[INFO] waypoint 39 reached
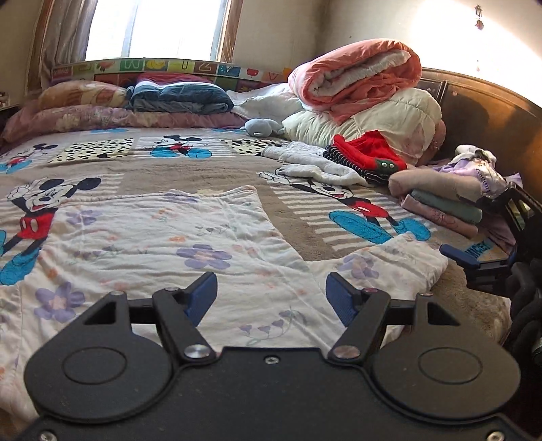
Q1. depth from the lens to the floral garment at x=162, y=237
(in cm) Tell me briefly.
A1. I'd estimate 26.6 cm.

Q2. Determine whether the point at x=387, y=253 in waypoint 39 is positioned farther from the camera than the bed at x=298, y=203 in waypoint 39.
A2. no

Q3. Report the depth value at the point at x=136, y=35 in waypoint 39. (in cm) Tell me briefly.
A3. Depth: 123.8 cm.

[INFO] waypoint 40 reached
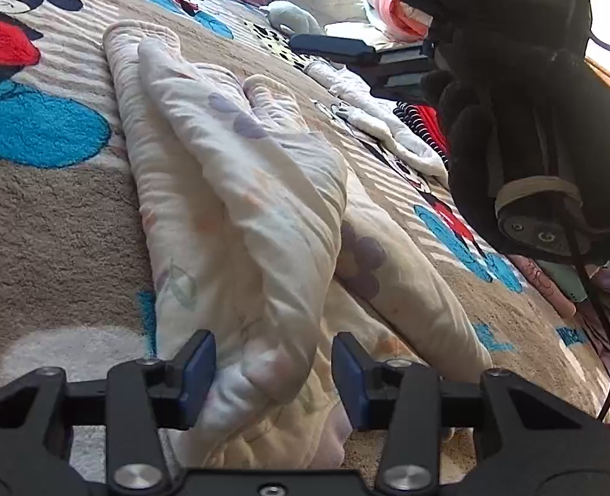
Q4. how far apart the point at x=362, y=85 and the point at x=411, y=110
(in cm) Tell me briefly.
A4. Looks like 16.9 cm.

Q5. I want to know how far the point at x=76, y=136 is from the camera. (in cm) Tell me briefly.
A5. It's 21.9 cm away.

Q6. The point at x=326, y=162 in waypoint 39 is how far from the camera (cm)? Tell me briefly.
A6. Close to 67.1 cm.

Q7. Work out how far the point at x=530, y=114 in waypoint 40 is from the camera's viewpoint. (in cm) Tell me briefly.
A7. 18.0 cm, roughly.

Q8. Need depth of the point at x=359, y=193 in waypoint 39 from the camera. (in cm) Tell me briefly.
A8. It's 58.8 cm away.

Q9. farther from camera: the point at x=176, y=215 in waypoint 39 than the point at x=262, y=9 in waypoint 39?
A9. no

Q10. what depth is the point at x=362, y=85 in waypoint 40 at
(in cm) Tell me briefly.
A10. Roughly 94.3 cm from the viewpoint.

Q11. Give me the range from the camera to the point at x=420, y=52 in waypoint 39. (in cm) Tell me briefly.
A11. 100.1 cm from the camera.

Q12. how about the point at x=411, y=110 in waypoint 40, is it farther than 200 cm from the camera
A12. no

